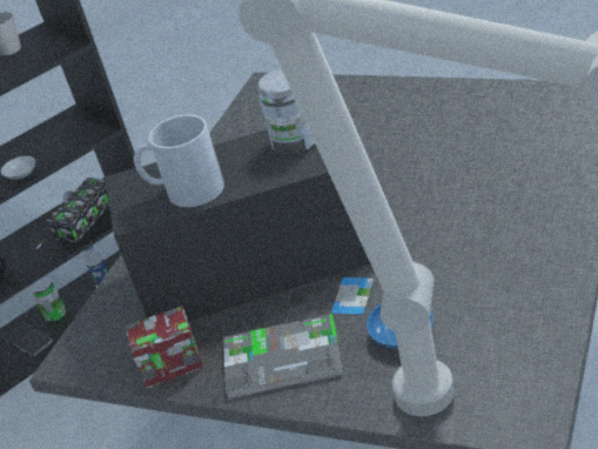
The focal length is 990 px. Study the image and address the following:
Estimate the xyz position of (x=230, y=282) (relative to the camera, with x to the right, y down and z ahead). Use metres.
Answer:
(-0.113, 0.097, 1.669)

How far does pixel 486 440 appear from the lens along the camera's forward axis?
4.518 feet

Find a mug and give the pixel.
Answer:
(186, 162)

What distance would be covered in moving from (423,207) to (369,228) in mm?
584

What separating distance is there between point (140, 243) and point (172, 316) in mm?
125

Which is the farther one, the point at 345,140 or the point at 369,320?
the point at 369,320

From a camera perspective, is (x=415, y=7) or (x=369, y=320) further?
(x=369, y=320)

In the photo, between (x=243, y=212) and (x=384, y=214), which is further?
(x=243, y=212)

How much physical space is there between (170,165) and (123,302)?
342 millimetres

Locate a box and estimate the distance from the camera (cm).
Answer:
(163, 347), 155.3 cm

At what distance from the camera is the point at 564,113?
1955mm

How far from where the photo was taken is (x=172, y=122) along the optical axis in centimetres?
158.8

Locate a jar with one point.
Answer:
(283, 115)

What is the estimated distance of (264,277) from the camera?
168.0 centimetres

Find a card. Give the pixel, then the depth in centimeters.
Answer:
(353, 295), 166.1 centimeters

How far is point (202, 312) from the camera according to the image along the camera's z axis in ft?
5.55

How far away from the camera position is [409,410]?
4.695ft

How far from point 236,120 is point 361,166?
1013 millimetres

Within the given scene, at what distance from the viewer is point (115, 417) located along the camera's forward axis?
2.67 meters

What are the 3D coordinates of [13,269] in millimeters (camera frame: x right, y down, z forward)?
(-787, 124, 2797)

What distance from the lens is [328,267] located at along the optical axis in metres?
1.70
